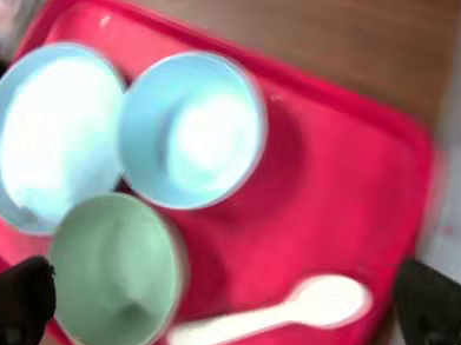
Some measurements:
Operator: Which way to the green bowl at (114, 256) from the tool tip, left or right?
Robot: Left.
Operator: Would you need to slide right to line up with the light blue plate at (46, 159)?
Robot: No.
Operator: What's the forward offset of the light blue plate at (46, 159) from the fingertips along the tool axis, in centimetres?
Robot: 26.7 cm.
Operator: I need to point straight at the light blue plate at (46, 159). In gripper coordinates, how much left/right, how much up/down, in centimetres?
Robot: Left by 18.0 cm, down by 11.1 cm.
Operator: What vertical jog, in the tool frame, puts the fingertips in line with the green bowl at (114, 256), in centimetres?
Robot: Down by 16.9 cm.
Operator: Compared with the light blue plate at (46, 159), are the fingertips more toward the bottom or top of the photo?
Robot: Bottom.
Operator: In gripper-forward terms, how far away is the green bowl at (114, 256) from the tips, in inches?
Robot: 7.6 in.
